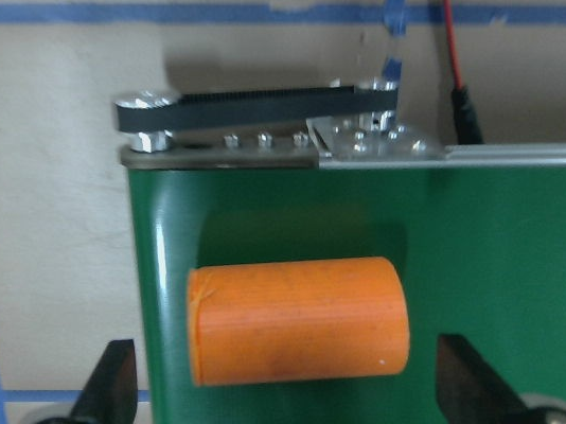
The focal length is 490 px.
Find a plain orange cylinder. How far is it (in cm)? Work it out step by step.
Position in the image: (300, 317)
Edge pixels: (188, 327), (407, 314)
Size in the image = √((407 - 188)² + (327 - 314)²) = 219 px
Real size ≈ 8.3 cm
Depth = focal length · real size / size in the image = 490 · 8.3 / 219 = 18.6 cm
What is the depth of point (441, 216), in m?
0.205
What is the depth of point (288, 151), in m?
0.201
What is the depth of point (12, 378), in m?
0.319
